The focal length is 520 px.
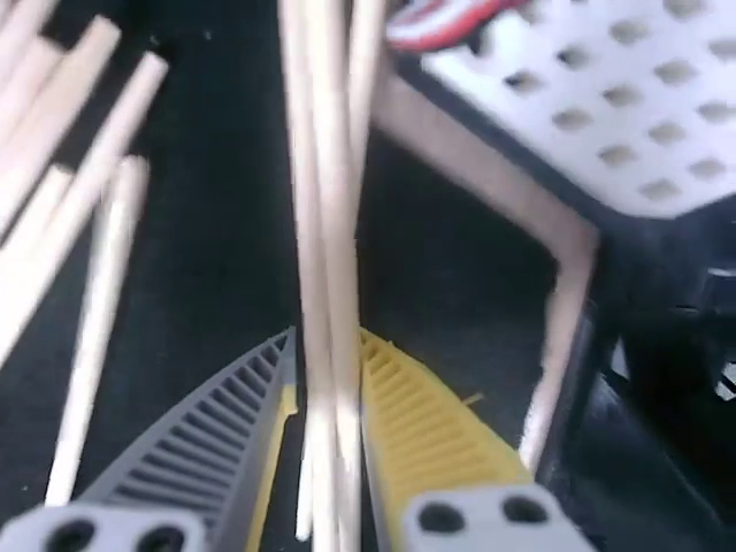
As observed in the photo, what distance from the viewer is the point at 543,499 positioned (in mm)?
77

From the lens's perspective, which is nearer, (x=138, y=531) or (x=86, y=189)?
(x=138, y=531)

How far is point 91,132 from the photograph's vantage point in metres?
0.12

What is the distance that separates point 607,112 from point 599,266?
4.5 centimetres

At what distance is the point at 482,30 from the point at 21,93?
0.10 meters

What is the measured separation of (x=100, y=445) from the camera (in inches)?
5.95

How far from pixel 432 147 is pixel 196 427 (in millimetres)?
78

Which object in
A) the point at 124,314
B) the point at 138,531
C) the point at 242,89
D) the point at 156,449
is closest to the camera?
the point at 138,531

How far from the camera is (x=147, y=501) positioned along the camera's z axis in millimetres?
78

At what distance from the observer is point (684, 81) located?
0.307ft

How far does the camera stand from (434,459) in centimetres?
8.8

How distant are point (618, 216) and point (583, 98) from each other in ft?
0.13

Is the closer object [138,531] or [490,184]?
[138,531]

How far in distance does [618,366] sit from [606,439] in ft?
0.06

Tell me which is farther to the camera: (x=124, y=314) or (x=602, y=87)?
(x=124, y=314)

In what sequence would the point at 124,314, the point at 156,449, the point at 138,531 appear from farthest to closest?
the point at 124,314 > the point at 156,449 > the point at 138,531

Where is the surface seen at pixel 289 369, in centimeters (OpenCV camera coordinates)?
(-1.5, 2.2, 11.7)

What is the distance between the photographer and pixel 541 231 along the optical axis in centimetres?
12.7

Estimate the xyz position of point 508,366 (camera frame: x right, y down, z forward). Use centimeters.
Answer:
(4.1, 2.6, 14.0)

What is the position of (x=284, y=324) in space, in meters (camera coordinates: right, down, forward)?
(-0.018, 0.015, 0.137)

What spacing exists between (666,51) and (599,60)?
0.01 m

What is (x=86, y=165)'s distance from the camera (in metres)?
0.12

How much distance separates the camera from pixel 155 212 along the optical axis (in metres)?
0.13
